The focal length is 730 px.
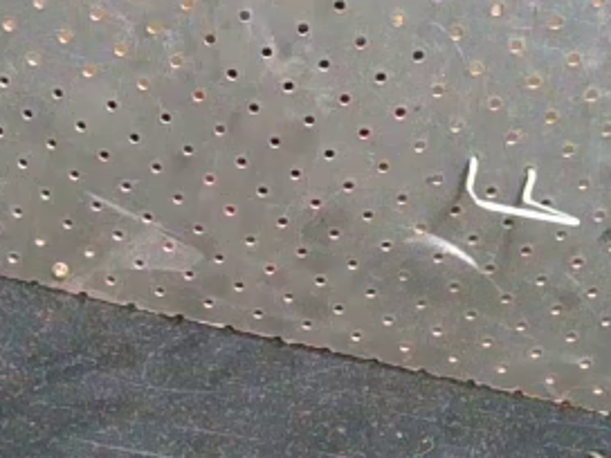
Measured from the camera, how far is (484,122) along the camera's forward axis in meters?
0.34

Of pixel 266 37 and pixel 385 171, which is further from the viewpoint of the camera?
pixel 385 171

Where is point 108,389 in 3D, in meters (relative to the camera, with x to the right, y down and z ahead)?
(-0.089, 0.073, 0.320)

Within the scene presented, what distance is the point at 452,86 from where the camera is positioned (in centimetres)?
33.6

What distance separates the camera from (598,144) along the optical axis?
1.139 feet

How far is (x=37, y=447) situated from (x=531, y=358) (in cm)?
25.0

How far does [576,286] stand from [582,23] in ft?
0.42

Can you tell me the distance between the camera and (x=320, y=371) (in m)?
0.37

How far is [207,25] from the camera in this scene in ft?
1.06

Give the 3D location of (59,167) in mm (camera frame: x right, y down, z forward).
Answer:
(-121, -30, 345)

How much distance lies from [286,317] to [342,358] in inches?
1.47

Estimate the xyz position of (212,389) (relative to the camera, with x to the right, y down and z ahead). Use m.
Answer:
(-0.044, 0.076, 0.340)

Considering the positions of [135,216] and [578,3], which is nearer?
[578,3]

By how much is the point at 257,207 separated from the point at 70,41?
0.12 metres

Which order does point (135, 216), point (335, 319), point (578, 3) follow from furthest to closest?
point (335, 319) > point (135, 216) > point (578, 3)

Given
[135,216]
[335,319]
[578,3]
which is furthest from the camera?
[335,319]

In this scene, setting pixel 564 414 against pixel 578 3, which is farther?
pixel 564 414

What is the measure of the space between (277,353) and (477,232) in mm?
116

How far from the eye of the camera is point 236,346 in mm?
374

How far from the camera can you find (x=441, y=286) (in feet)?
1.23

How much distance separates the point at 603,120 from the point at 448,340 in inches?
5.07

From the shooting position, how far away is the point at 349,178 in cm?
35.2

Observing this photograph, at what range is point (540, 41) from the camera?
1.075 feet
